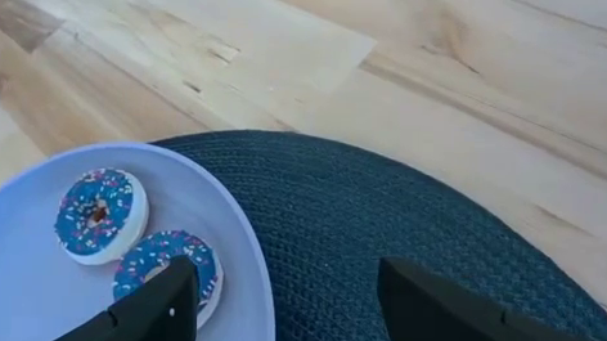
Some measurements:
> Judging by the picture, is the donut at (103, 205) right of the gripper or left of it?
left
> In this image, would the lavender plate at (4, 294) be right or left of the donut?
left
> in the picture, is the donut down or up relative to the lavender plate at (4, 294)?
up
> If the gripper travels 5 cm the way it's pointing, do its fingertips pass the point level with the donut? (yes/no)
no
